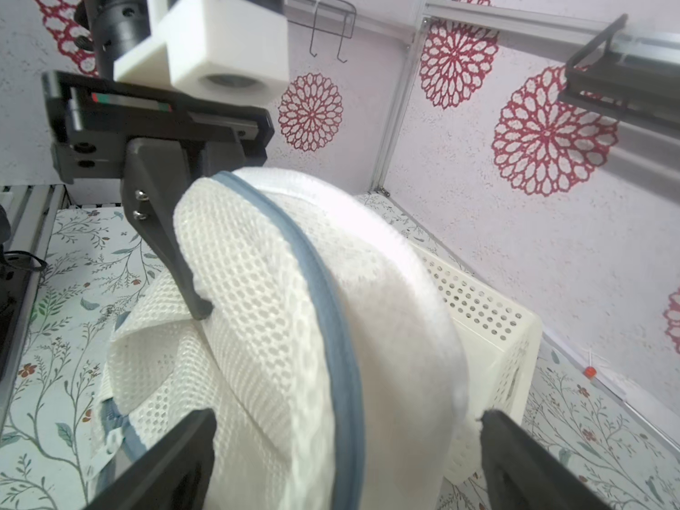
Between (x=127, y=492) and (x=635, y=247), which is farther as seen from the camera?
(x=635, y=247)

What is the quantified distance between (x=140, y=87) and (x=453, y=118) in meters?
0.704

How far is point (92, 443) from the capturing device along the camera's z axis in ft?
0.953

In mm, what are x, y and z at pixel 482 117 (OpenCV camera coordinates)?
(304, -273, 645)

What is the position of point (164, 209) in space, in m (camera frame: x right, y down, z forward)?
(-0.079, -0.019, 0.139)

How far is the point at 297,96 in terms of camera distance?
70.4 centimetres

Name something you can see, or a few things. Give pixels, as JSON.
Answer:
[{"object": "white mesh laundry bag", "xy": [291, 319]}]

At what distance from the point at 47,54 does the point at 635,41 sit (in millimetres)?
869

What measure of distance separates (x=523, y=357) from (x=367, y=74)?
2.189 feet

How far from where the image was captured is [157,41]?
10.3 cm

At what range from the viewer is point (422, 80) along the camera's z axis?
765 mm

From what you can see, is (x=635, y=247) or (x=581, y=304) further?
(x=581, y=304)

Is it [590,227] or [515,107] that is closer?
[590,227]

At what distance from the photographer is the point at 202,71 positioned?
0.090 meters

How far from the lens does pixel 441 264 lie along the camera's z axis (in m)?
0.507

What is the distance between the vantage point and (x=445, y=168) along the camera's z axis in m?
0.737

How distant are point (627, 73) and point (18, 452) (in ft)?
2.584

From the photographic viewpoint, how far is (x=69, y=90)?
0.409ft
